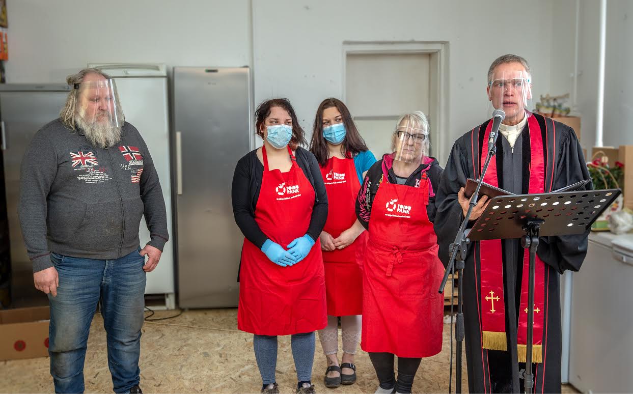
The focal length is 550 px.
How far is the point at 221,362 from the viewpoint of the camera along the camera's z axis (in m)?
3.29

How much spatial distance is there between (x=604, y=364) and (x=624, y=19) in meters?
2.04

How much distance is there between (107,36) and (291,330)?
2.89m

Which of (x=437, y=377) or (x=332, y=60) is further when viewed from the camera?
(x=332, y=60)

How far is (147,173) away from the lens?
8.19 ft

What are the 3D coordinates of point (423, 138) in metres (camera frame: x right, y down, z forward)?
(0.48, -0.26, 2.48)

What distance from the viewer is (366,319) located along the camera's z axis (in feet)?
8.32

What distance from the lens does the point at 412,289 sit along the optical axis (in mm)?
2445

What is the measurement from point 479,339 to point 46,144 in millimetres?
1852

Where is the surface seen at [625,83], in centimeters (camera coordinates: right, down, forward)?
(182, -67, 325)

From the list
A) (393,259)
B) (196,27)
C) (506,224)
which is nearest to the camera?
(506,224)

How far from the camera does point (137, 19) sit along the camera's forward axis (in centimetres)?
426

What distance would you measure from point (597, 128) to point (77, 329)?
3.16 m

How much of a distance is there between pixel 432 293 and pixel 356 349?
80cm

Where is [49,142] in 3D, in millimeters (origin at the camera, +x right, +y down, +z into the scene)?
(-1054, -214, 2180)

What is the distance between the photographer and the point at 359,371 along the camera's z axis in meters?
3.08

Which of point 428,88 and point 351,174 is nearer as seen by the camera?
point 351,174

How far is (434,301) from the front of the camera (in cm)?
247

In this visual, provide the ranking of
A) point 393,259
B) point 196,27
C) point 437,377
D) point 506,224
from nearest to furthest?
point 506,224 < point 393,259 < point 437,377 < point 196,27

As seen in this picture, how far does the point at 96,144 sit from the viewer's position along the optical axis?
2.26 m

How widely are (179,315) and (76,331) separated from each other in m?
1.99

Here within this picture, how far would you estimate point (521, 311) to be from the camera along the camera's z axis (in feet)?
6.91

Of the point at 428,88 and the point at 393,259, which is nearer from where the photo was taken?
the point at 393,259
